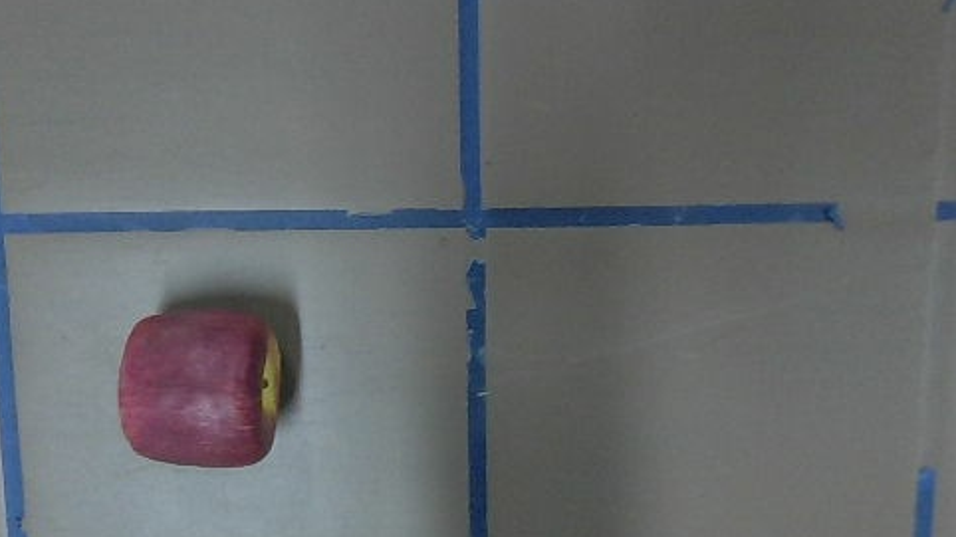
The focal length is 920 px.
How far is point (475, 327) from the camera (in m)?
0.47
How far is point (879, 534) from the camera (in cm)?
49.2
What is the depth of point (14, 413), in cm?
46.7
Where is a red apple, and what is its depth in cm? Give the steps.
Position in the image: (197, 367)
Edges: (119, 388), (278, 388)
Span in pixels = 278 - 119 = 159 px
True span: about 7.1 cm
Distance = focal length * true span / span in pixels = 920 * 7.1 / 159 = 41.1 cm
